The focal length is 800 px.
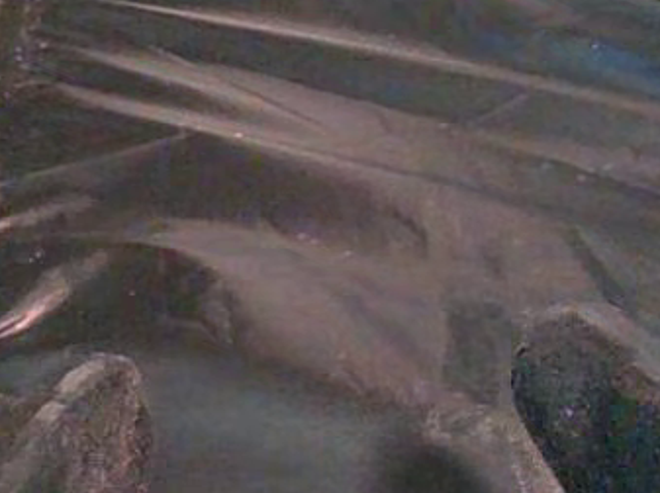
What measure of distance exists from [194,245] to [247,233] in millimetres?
14

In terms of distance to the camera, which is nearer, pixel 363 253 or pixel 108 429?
pixel 108 429

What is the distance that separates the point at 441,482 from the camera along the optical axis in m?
0.14

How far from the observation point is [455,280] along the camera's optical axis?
17.3 centimetres

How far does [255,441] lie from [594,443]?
0.07m

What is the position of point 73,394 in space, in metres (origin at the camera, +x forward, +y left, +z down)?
(0.081, 0.027, 0.016)

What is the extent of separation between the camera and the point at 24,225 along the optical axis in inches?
7.50

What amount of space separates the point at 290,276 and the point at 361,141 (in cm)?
5.8

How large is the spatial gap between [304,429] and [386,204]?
0.07m

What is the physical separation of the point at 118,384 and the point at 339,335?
71mm

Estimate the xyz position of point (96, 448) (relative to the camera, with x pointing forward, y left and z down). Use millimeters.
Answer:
(83, 25, 22)

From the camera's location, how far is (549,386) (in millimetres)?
93

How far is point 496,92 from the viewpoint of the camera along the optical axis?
0.758 feet

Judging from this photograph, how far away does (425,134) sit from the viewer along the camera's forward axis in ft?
0.71

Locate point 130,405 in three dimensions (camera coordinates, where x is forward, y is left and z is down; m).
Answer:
(0.095, 0.025, 0.020)

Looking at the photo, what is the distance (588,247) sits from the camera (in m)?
0.18

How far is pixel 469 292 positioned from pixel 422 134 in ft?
0.21

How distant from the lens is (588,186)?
0.20 meters

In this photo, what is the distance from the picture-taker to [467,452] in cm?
13.9

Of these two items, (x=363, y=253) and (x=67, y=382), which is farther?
(x=363, y=253)
